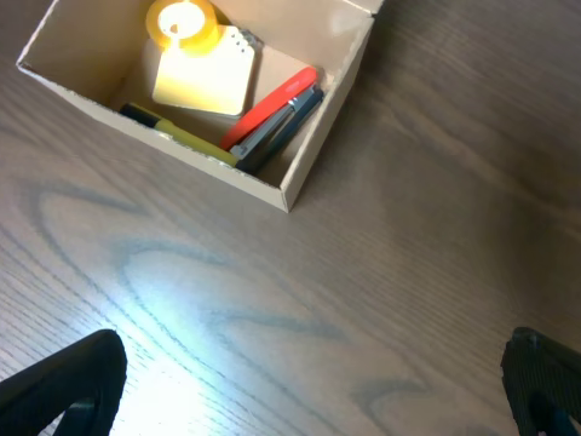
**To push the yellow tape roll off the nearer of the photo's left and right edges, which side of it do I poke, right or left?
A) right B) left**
A

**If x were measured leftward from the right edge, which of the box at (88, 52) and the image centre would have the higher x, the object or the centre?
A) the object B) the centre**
A

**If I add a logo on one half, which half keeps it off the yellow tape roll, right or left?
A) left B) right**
B

